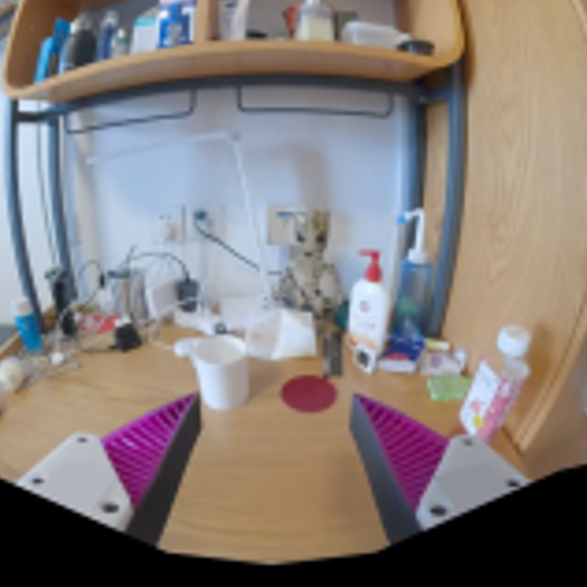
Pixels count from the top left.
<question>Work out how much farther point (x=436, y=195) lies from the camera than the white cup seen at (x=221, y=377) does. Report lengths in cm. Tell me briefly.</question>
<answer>Approximately 17.9 cm.</answer>
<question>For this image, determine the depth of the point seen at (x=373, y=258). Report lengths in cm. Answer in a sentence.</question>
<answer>The point seen at (x=373, y=258) sits about 52.3 cm away.</answer>
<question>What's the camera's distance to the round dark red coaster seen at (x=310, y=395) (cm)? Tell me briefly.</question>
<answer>Maybe 49.0 cm.</answer>
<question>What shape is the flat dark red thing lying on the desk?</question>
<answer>Round, like a disc.</answer>
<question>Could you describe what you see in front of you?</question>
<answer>I'm looking at a wooden desk against a pale wall, with a shelf of bottles and containers above it. On the desk are a white cup, several bottles, a small figure and a tangle of cables. Two gripper fingers with purple ribbed insides reach in from the bottom of the view.</answer>
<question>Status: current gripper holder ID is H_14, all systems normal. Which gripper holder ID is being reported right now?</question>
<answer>The gripper holder ID being reported is H_14.</answer>
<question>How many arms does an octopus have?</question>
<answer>Eight arms.</answer>
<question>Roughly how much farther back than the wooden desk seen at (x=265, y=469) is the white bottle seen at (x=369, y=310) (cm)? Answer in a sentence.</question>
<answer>That's about 18.3 cm.</answer>
